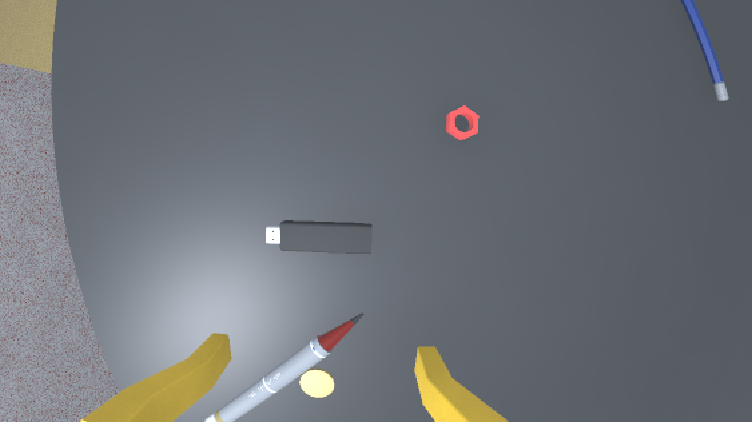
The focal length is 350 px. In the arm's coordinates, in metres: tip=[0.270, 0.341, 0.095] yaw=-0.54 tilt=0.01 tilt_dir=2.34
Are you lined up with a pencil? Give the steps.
Pencil: pixel (708, 64)
Where the gripper would land: (321, 352)
Error right in the picture ≈ 0.242 m
Error up in the picture ≈ 0.180 m
Picture right, in the arm's axes = (cos(yaw), sin(yaw)) = (cos(-0.54), sin(-0.54)) = (0.858, -0.514)
Picture up, in the arm's axes = (-sin(yaw), cos(yaw)) = (0.514, 0.858)
Move = error right · picture right + error up · picture up = 0.242 · (0.858, -0.514) + 0.180 · (0.514, 0.858) = (0.300, 0.030) m
Target = tip + move = (0.270, 0.341) + (0.300, 0.030) = (0.570, 0.371) m
Length of the move = √(0.300² + 0.030²) = 0.301 m
Lined up (within 0.02 m)? 0.301 ≥ 0.02, so no
